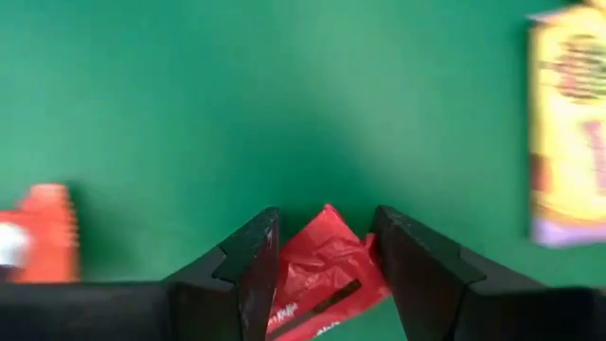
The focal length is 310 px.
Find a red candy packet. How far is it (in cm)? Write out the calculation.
Pixel: (331, 282)
Endpoints: (294, 236), (338, 323)
Span in pixels = sqrt((338 - 294)^2 + (323 - 236)^2) = 97 px
Actual span: about 3.3 cm
Depth = focal length * actual span / span in pixels = 310 * 3.3 / 97 = 10.5 cm
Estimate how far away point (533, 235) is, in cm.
10.6
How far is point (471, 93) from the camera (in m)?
0.104
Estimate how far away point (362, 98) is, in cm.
10.6
